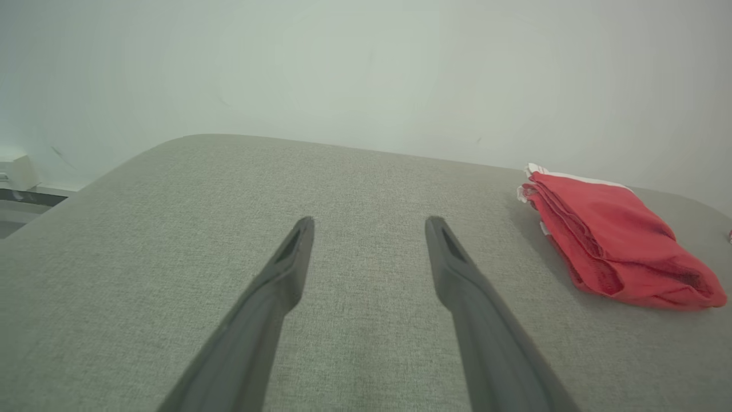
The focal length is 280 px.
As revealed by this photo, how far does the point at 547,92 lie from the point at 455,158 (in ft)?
0.775

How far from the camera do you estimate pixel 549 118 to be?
2.035 ft

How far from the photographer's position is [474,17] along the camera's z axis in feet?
1.706

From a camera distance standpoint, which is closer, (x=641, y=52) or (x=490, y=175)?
(x=490, y=175)

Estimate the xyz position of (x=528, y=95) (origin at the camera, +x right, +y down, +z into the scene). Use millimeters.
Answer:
(353, -269, 595)

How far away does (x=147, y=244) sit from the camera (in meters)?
0.236

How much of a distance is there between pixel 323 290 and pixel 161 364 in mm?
113

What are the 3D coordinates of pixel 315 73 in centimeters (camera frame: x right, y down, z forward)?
(-10.8, -30.5, 57.9)

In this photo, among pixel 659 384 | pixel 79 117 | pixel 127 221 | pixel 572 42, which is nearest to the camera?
pixel 659 384

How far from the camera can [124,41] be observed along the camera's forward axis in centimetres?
54.2

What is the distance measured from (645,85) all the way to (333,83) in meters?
0.687

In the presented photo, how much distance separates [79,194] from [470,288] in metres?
0.437

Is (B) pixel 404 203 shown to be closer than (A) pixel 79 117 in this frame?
Yes

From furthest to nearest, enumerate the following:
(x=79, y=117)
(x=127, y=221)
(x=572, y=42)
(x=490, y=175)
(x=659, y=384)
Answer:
(x=79, y=117), (x=572, y=42), (x=490, y=175), (x=127, y=221), (x=659, y=384)

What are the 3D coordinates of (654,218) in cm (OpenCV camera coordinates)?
(29.9, 0.0, 27.3)

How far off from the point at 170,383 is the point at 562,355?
26.6 centimetres

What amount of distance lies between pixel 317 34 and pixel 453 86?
300 millimetres

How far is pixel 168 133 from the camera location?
650 mm

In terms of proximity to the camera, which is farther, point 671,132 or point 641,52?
point 671,132

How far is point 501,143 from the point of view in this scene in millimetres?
656

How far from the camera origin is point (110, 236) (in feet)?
0.796

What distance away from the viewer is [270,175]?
1.146 ft

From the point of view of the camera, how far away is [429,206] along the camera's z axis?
325mm
